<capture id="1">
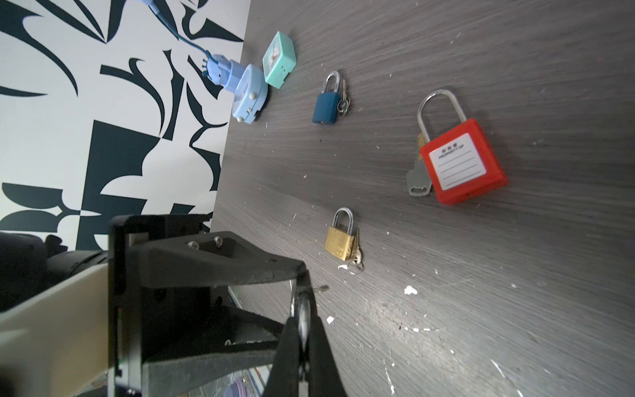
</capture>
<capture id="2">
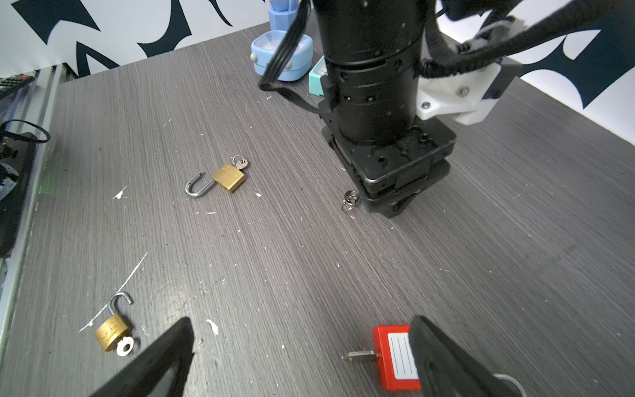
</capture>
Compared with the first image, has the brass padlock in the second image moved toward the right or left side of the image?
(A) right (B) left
B
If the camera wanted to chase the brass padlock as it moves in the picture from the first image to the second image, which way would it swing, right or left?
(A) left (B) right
A
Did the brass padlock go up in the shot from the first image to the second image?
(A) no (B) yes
B
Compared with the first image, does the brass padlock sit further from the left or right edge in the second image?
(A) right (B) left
A
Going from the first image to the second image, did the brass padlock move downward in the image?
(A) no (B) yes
A
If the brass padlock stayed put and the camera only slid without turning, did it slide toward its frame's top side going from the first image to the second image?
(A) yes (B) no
B
